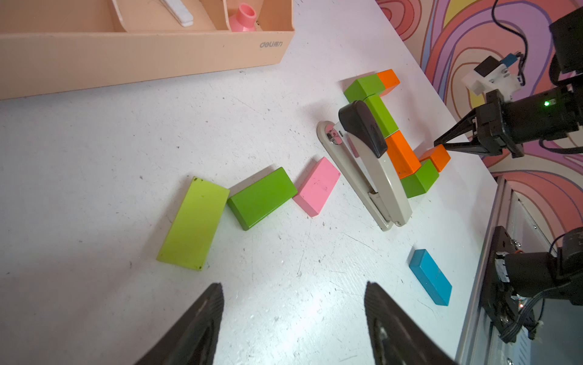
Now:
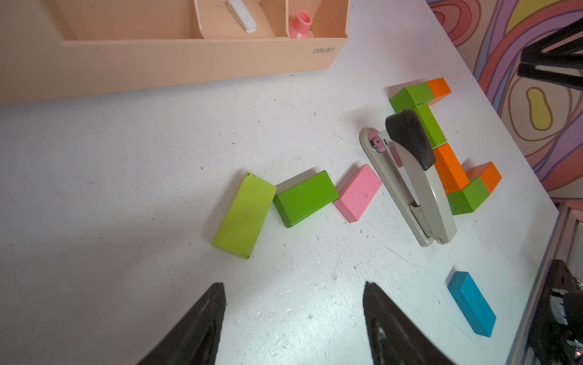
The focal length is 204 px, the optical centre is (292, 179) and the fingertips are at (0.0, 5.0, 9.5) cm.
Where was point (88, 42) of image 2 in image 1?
out of view
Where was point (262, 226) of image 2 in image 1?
[215, 233]
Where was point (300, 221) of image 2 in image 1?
[257, 222]
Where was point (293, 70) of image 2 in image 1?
[242, 65]
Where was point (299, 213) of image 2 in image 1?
[256, 214]
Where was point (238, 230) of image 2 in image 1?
[188, 241]
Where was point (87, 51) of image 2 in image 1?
out of view
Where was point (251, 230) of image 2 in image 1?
[203, 239]
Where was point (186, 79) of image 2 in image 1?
[114, 78]
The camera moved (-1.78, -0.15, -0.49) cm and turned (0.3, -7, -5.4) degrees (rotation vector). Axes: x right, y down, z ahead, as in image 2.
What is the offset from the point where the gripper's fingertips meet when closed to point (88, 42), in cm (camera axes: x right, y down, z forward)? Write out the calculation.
Same point in image 1: out of view, so can't triangulate
Estimated depth ≈ 12.0 cm
Right of the camera ≈ -12.0 cm
Down from the camera ≈ -7.6 cm
From the fingertips = (right, down, depth) - fingertips = (-12.0, -7.6, 12.0) - (0.0, 5.0, 9.5) = (-12.0, -12.6, 2.5) cm
Would closing now pinch that exact spot? no
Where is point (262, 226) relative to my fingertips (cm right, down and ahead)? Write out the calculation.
Same point in image 1: (215, 233)
Lens distortion: small
With the camera's turn undone = (215, 233) rotated by (-0.3, 7, 5.4) degrees = (238, 226)
Disparity in x = 238 - 262 = -24 px
Pixels from centre = 238 - 292 = -54 px
Depth = (focal length * move right - pixels from centre * move ahead) / disparity = (204 * (-1.78) - (-54) * (-0.49)) / (-24) = (-363.12 - 26.46) / (-24) = -389.58 / (-24) = 16.2 cm
Right of the camera ≈ -2.4 cm
Down from the camera ≈ 3.5 cm
From the fingertips = (right, down, depth) - fingertips = (-2.4, 3.5, 16.2) - (0.0, 5.0, 9.5) = (-2.4, -1.5, 6.7) cm
Would closing now pinch that exact spot? no
